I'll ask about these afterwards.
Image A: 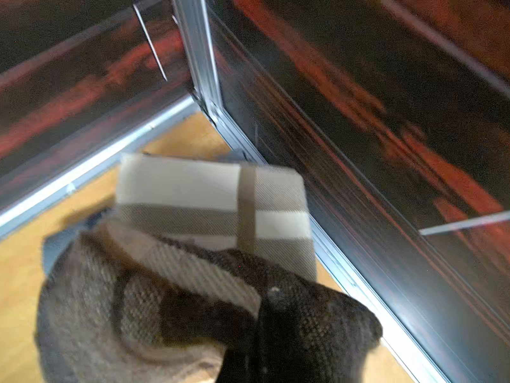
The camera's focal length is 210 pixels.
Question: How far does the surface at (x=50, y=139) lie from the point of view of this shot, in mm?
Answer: 299 millimetres.

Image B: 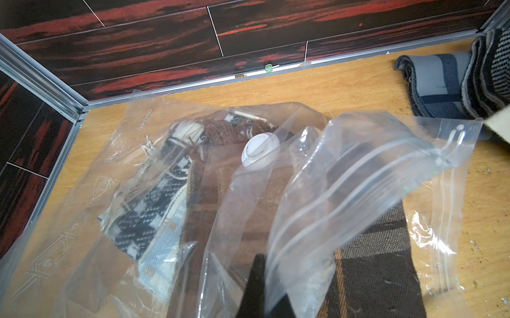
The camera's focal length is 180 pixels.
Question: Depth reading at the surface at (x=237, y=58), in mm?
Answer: 468 millimetres.

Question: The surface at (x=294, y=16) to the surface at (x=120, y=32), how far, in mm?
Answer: 380 millimetres.

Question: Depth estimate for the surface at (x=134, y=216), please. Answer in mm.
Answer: 259 millimetres.

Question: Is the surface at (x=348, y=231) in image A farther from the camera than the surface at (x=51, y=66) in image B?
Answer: No.

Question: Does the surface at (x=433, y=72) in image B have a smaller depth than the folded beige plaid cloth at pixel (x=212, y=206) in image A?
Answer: No.

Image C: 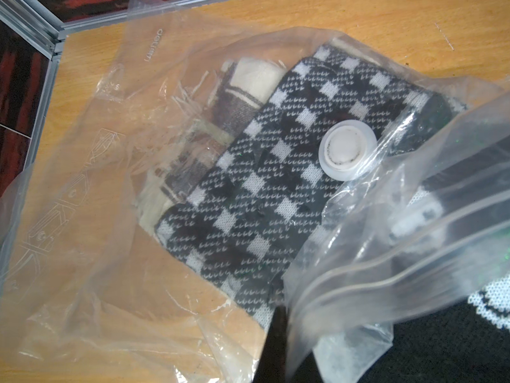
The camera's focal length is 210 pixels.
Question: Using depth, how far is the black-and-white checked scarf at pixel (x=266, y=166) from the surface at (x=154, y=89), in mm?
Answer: 251 millimetres.

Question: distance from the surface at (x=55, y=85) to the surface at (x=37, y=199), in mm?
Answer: 190 millimetres.

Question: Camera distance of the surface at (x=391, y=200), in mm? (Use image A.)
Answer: 193 millimetres.

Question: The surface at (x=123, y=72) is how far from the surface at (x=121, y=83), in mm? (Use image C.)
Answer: 21 millimetres.

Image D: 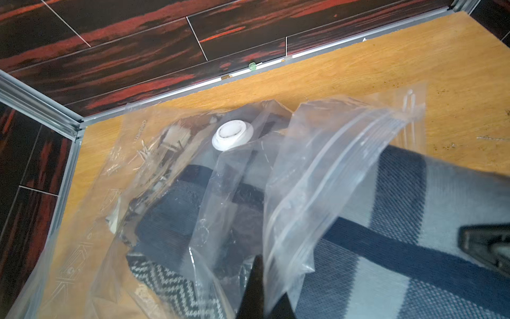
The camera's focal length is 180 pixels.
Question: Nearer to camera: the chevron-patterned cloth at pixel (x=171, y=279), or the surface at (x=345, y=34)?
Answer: The chevron-patterned cloth at pixel (x=171, y=279).

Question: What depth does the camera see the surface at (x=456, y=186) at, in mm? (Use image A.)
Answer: 140 millimetres.

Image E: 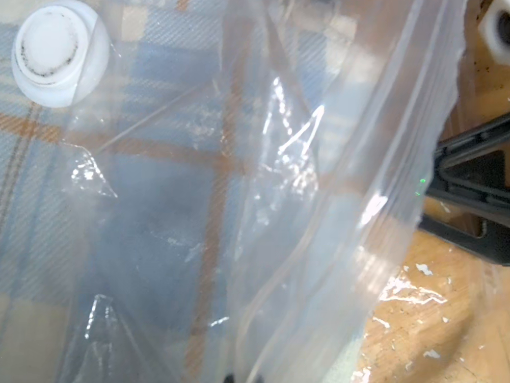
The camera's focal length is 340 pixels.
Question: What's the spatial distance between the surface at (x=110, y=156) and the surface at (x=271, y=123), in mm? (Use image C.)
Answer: 252 millimetres.

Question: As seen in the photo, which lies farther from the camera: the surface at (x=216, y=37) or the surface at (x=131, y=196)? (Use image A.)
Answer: The surface at (x=216, y=37).

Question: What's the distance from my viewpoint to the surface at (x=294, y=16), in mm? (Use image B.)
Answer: 402 millimetres.

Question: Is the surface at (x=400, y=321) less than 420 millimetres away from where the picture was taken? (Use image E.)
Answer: Yes.

